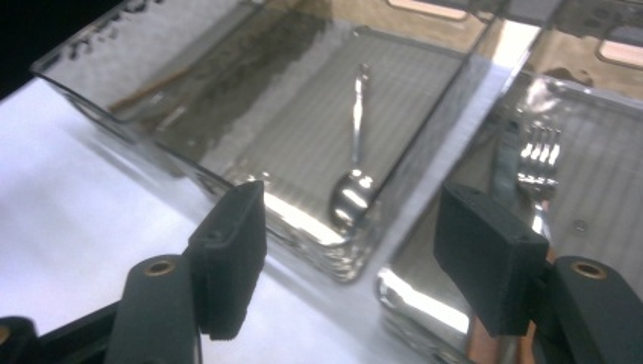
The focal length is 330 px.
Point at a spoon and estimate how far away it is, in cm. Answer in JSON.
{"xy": [354, 191], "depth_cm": 26.0}
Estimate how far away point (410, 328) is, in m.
0.141
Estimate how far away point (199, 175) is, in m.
0.216
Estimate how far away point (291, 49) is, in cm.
31.9
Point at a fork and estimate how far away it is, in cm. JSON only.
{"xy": [537, 181], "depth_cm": 23.9}
